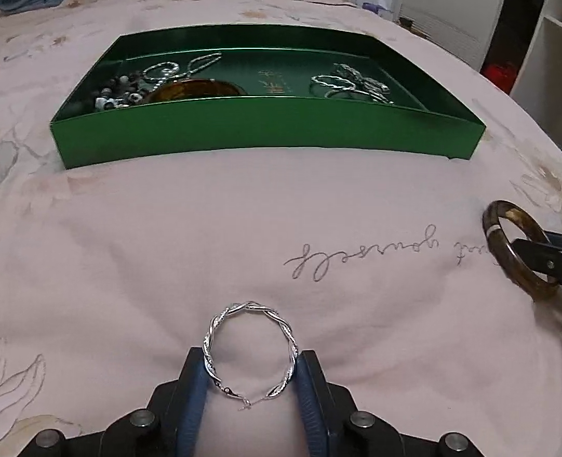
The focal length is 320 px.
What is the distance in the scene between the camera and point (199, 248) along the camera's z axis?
0.131 m

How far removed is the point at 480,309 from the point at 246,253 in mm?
115

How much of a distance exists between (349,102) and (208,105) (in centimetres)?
8.2

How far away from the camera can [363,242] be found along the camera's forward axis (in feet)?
0.476

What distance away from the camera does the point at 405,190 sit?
17.8 centimetres

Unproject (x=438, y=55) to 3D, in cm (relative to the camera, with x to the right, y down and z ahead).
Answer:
(31.5, -35.1, 51.3)

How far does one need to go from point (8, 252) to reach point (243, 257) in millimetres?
119

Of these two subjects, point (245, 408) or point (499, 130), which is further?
point (499, 130)

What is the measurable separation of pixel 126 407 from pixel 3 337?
2.60 inches

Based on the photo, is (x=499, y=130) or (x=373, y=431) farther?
(x=499, y=130)

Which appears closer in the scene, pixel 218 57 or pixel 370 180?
pixel 370 180

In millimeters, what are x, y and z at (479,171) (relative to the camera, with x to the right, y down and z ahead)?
(155, -49, 214)

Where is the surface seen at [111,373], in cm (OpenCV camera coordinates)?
(-5.8, 4.8, 9.1)

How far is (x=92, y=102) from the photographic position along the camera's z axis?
201mm

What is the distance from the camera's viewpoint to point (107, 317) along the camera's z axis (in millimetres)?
104

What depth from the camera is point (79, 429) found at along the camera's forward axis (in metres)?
0.074

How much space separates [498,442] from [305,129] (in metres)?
0.190

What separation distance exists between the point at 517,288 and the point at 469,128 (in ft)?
0.403

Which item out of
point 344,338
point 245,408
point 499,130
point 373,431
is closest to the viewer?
point 373,431

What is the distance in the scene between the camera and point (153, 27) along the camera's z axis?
414 mm

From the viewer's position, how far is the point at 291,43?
13.09 inches

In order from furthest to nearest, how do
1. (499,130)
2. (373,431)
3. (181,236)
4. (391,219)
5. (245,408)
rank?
(499,130), (391,219), (181,236), (245,408), (373,431)

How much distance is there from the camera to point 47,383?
0.269ft
